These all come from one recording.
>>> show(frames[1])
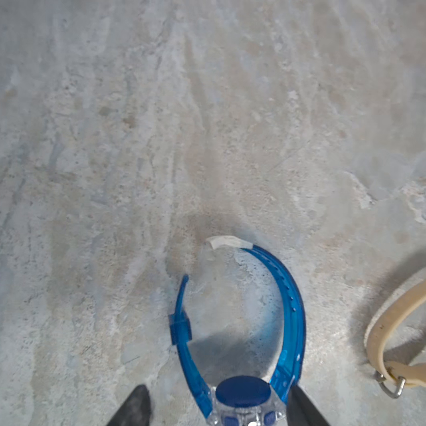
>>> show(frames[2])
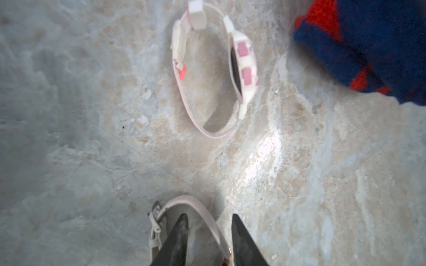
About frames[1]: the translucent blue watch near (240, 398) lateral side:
right
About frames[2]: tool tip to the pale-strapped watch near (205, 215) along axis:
0.5 centimeters
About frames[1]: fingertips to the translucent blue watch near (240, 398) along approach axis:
2.3 centimeters
